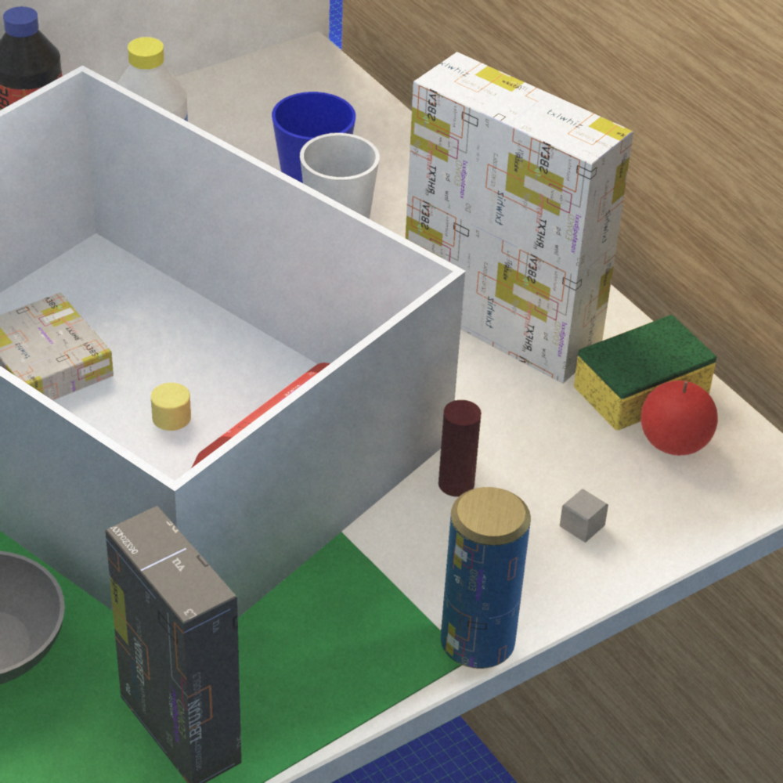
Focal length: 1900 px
Prompt: Please estimate how far the box @ (x=52, y=348) lies from the sponge @ (x=640, y=368). (in m) Roughly is fine.
Response: 0.5 metres

Prompt: Of the sponge @ (x=640, y=368) and the can @ (x=484, y=576), which has the smaller depth?
Response: the can

Prompt: Identify whichever of the box @ (x=52, y=348) and the point at (x=27, y=714) lies farther from the camera.
Response: the box @ (x=52, y=348)

Prompt: Who is nearer to the camera, the point at (x=629, y=193) or the cylinder @ (x=459, y=447)?
Response: the cylinder @ (x=459, y=447)

Prompt: depth from camera for the point at (x=36, y=236)
(in m) Roughly is fine.
Response: 1.6 metres

